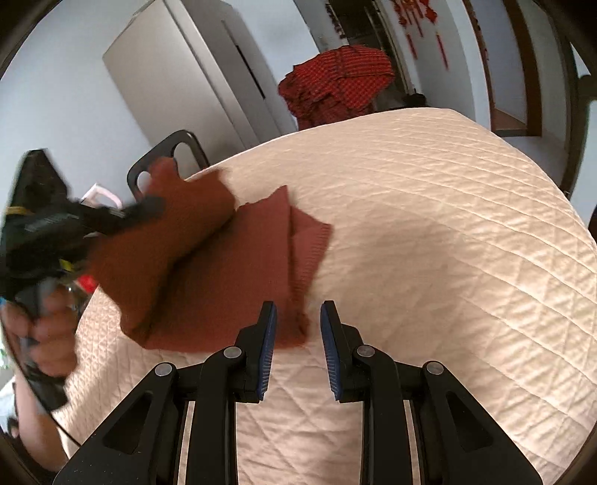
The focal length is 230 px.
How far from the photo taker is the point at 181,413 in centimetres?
5.7

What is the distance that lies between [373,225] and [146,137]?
1411mm

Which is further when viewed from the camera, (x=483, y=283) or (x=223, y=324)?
(x=223, y=324)

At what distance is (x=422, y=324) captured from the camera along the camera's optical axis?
12.4cm

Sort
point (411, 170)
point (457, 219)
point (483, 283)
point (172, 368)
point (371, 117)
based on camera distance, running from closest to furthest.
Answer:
point (172, 368) → point (483, 283) → point (457, 219) → point (411, 170) → point (371, 117)

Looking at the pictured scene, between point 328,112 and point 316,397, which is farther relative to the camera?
point 328,112

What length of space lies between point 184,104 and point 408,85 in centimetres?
307.1

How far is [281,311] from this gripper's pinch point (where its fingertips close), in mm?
38

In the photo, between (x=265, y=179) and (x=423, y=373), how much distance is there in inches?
14.70

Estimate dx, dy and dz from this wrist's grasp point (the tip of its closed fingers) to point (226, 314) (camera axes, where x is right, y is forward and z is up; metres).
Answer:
(-0.060, 0.052, -0.018)

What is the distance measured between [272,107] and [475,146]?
1424mm

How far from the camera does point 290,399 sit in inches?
4.90

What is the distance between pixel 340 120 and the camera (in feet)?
2.52

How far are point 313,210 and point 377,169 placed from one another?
0.10 m

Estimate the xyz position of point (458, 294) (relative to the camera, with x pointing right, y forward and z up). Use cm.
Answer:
(11.0, 12.5, -3.0)

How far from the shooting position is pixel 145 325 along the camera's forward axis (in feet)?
0.65

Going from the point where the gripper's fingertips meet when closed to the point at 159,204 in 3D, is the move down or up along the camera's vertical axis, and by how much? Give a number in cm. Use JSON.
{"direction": "up", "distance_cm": 7.3}

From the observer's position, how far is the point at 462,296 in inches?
4.82

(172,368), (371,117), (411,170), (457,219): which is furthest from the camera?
(371,117)

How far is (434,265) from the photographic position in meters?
0.15

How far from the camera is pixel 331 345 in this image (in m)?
0.09

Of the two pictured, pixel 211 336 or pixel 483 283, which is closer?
pixel 483 283

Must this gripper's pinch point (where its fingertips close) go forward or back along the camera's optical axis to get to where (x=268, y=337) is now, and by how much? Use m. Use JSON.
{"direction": "back", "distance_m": 0.038}

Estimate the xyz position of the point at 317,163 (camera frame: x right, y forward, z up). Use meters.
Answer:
(0.034, 0.348, 0.137)

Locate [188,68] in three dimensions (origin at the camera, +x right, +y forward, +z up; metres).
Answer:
(-0.518, 0.751, 0.867)

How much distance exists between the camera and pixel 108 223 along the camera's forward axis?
5.10 inches

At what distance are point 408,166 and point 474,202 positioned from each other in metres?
0.10
